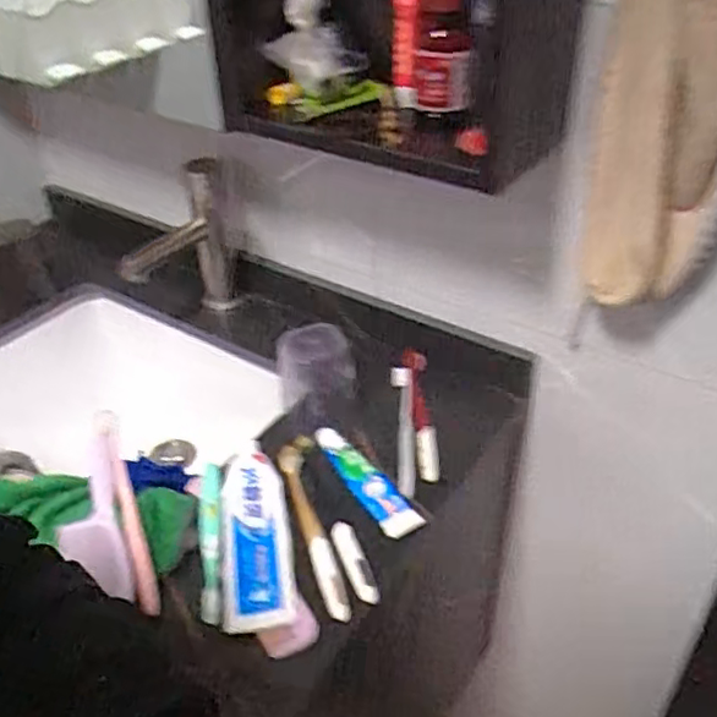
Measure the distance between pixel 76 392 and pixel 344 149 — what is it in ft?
1.946

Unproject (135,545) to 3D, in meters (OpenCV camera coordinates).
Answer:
(-0.177, 0.148, 0.584)

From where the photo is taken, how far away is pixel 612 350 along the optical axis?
66.8 cm

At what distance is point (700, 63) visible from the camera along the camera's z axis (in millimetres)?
481

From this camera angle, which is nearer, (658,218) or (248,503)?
(658,218)

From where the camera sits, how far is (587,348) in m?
0.683

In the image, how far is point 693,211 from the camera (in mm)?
550

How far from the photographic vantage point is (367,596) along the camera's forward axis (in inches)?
22.34

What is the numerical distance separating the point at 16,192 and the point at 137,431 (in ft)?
1.202

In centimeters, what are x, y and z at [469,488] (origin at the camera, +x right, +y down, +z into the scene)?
(12.7, 15.0, 84.6)

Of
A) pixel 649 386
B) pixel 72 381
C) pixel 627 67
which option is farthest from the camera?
pixel 72 381

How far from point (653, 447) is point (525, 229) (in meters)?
0.299

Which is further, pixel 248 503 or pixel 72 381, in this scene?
pixel 72 381

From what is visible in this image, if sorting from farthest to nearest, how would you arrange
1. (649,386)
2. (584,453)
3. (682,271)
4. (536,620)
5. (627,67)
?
(536,620), (584,453), (649,386), (682,271), (627,67)

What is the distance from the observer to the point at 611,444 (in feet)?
2.384

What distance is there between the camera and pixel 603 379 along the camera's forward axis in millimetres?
693

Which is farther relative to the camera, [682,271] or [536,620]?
[536,620]

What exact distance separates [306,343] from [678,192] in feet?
1.098

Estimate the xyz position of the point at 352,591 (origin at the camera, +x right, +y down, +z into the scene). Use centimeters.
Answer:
(-0.4, 18.0, 56.9)

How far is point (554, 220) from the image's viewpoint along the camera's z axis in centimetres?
83.5

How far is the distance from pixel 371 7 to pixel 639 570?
0.607 meters

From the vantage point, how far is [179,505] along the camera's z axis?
625 mm

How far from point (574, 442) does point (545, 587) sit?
206mm
